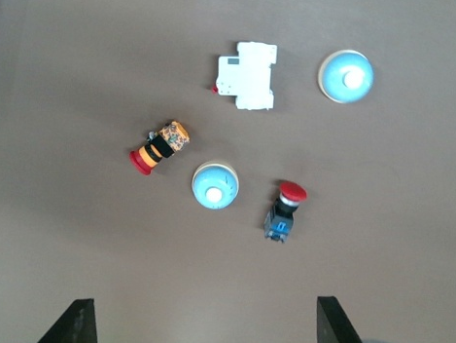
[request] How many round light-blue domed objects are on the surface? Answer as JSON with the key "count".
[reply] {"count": 2}
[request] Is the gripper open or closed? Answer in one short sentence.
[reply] The gripper is open.
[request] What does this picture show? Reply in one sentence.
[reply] A gripper's two dark fingers are at the bottom edge, above a plain grey surface with two round light-blue domed objects, a small white toy-like object, and two small colourful objects with red ends.
